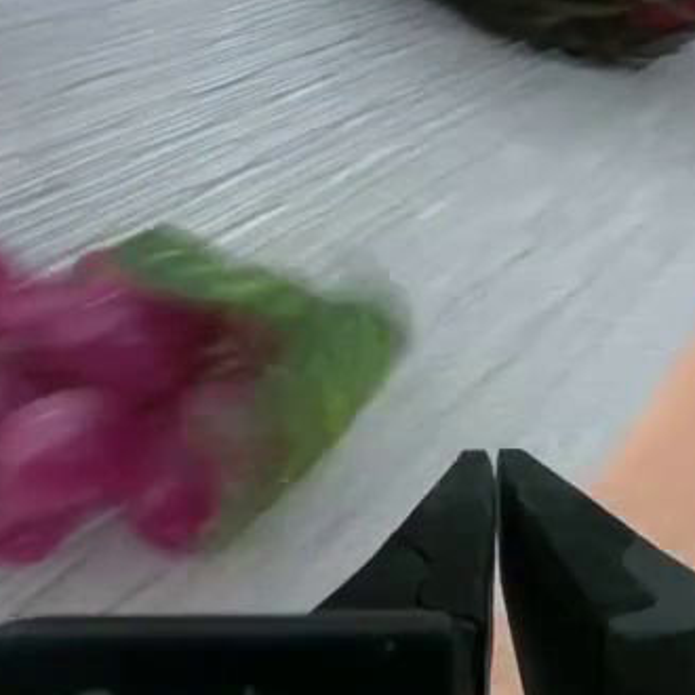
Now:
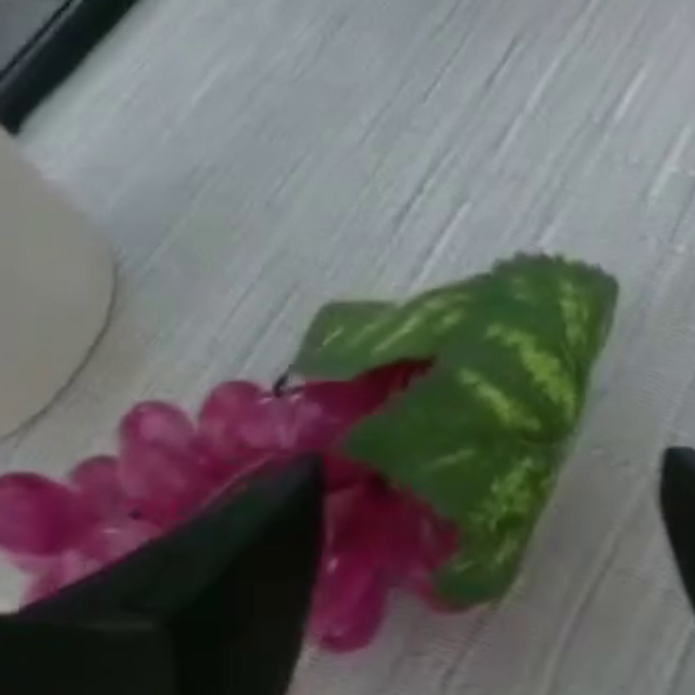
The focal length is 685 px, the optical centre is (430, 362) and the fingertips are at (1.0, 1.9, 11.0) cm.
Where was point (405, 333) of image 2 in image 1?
[246, 292]
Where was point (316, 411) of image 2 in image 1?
[120, 316]
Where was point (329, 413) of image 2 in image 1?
[134, 325]
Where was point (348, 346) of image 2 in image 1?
[184, 272]
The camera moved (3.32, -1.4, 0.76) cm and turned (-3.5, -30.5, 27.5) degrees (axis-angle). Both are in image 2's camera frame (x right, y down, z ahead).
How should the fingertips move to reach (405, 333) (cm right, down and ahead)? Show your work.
Match in image 1: (246, 292)
Lens distortion: small
Corrected for the turn = (246, 292) rotated by (3.5, 30.5, -27.5) degrees = (583, 256)
Disparity in x = 583 − 405 = 178 px
Pixels from centre = 583 − 430 = 153 px
Depth = (focal length × move right − pixels from centre × move ahead) / disparity = (685 × 3.32 − 153 × 0.76) / 178 = (2274.2 − 116.28) / 178 = 2157.92 / 178 = 12.1 cm
Right of the camera = (x − centre x) × depth / focal length = (405 − 430) × 12.1 / 685 = -0.4 cm
Down from the camera = (y − centre y) × depth / focal length = (333 − 362) × 12.1 / 685 = -0.5 cm
Offset = (right, down, depth) − fingertips = (-0.4, -0.5, 12.1) − (1.0, 1.9, 11.0) = (-1.4, -2.4, 1.1) cm
Would the fingertips close on that exact spot? no
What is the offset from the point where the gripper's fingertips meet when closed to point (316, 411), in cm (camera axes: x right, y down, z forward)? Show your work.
Match in image 1: (120, 316)
Lens distortion: small
Corrected for the turn = (120, 316) rotated by (3.5, 30.5, -27.5) degrees = (494, 333)
Disparity in x = 494 − 316 = 178 px
Pixels from centre = 494 − 430 = 64 px
Depth = (focal length × move right − pixels from centre × move ahead) / disparity = (685 × 3.32 − 64 × 0.76) / 178 = (2274.2 − 48.64) / 178 = 2225.56 / 178 = 12.5 cm
Right of the camera = (x − centre x) × depth / focal length = (316 − 430) × 12.5 / 685 = -2.1 cm
Down from the camera = (y − centre y) × depth / focal length = (411 − 362) × 12.5 / 685 = 0.9 cm
Offset = (right, down, depth) − fingertips = (-2.1, 0.9, 12.5) − (1.0, 1.9, 11.0) = (-3.1, -1.0, 1.5) cm
Would the fingertips close on that exact spot? no
